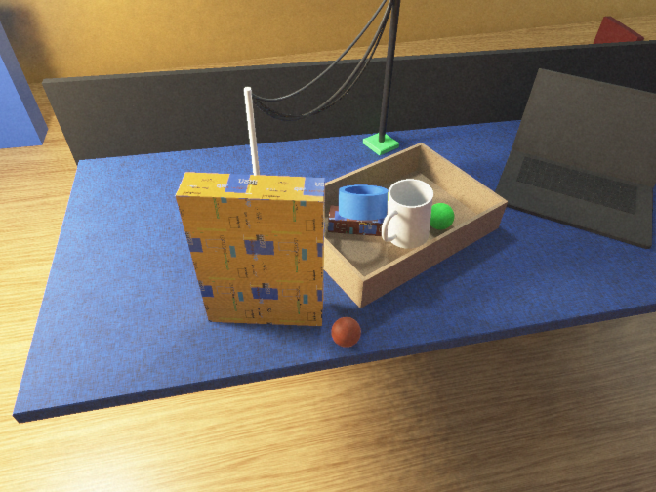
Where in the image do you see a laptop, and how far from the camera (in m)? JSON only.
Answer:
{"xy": [593, 154], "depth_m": 1.159}

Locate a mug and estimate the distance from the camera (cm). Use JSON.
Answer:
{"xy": [408, 219], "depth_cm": 88.6}

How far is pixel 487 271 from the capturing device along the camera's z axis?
3.140 ft

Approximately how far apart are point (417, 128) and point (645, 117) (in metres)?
0.53

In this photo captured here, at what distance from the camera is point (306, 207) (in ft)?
2.18

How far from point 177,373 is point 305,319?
224 mm

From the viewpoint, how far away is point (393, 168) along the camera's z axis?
1126mm

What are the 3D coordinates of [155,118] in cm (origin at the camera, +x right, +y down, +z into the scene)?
(-40.5, -30.0, 115.7)

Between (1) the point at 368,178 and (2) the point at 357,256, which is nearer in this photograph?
(2) the point at 357,256

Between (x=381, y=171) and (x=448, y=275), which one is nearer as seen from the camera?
(x=448, y=275)

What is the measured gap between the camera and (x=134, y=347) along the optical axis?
0.83m

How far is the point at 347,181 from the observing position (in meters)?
1.05

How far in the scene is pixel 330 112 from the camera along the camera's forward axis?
1236 mm

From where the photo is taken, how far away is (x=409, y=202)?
0.96 metres

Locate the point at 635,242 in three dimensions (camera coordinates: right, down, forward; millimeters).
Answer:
(647, -7, 1008)

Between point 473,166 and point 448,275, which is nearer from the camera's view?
point 448,275

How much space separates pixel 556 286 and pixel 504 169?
1.190 feet

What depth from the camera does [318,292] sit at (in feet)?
2.60

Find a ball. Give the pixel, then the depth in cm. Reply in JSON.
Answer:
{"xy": [441, 216], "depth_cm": 99.6}

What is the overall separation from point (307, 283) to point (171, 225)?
0.41 m
